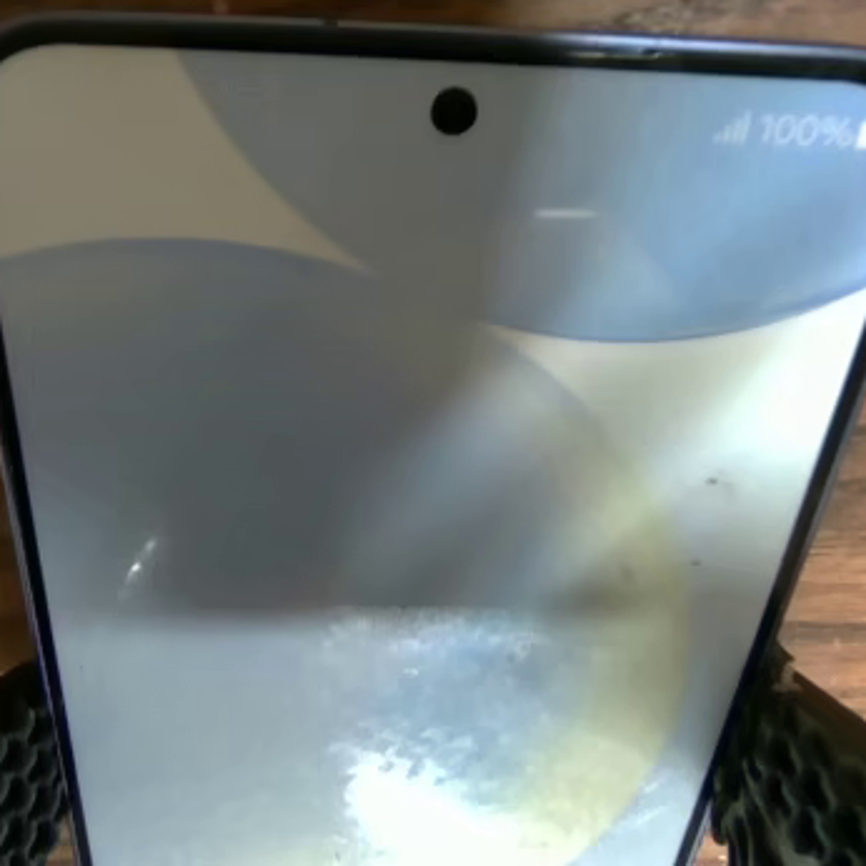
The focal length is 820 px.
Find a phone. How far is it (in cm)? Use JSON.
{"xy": [439, 289], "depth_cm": 6.5}
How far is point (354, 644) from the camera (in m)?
0.08
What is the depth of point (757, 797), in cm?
8.3
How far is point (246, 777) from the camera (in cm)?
9.0
